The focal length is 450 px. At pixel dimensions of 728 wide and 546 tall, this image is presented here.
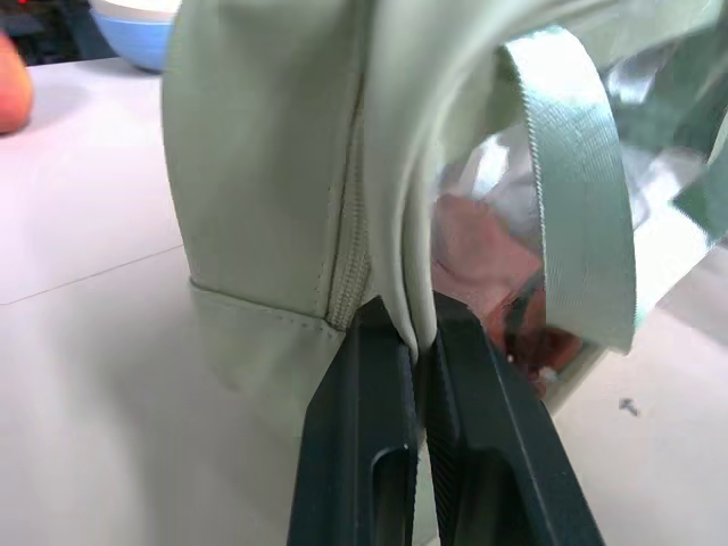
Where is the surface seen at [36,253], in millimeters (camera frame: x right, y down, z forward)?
(-182, -12, 246)

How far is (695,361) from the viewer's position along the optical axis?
21.5 cm

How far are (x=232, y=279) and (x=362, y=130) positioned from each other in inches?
2.22

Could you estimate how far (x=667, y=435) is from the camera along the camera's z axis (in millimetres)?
182

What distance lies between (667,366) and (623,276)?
0.15 meters

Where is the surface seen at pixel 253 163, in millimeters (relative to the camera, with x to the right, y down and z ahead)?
(-24, -24, 97)

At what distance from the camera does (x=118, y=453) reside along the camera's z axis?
6.37 inches

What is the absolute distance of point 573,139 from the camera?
8.0cm

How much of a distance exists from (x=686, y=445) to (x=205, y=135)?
208mm

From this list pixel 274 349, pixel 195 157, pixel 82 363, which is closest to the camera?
pixel 195 157

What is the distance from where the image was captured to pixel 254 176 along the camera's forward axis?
98 mm

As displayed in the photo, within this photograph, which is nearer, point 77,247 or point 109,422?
point 109,422

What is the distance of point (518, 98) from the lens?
0.08 meters

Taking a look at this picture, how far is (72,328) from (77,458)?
71 mm

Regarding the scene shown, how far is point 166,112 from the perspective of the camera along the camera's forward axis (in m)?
0.10

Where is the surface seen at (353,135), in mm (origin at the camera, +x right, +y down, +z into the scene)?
(-2, -26, 83)

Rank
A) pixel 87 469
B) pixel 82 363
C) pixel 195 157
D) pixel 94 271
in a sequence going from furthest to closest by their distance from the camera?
pixel 94 271, pixel 82 363, pixel 87 469, pixel 195 157

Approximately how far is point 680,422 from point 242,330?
18.4cm

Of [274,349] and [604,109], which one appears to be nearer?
[604,109]

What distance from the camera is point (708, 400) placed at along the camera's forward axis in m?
0.20

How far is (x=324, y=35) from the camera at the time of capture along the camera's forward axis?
0.263 ft

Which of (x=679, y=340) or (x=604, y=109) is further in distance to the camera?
(x=679, y=340)

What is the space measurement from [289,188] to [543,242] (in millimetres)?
53
